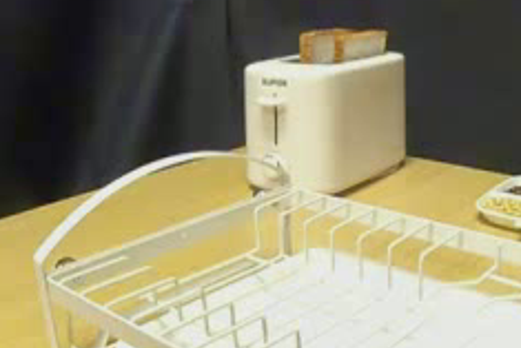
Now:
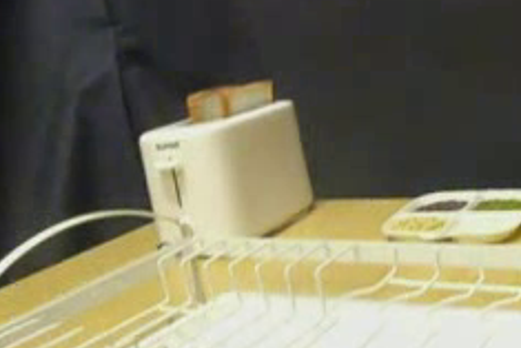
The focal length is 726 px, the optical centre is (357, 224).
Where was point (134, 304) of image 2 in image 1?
[222, 250]
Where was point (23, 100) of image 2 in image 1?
[125, 10]
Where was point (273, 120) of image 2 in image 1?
[383, 72]
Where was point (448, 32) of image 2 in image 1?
out of view
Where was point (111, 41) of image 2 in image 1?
out of view
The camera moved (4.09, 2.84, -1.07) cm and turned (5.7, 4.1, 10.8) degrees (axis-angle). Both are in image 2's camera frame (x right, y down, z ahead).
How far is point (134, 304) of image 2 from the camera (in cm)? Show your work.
Match in image 1: (222, 250)
Lens distortion: too large to triangulate
Depth ≈ 59.5 cm
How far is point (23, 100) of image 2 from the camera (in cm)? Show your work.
Match in image 1: (125, 10)
Lens distortion: too large to triangulate
Depth ≈ 107.0 cm
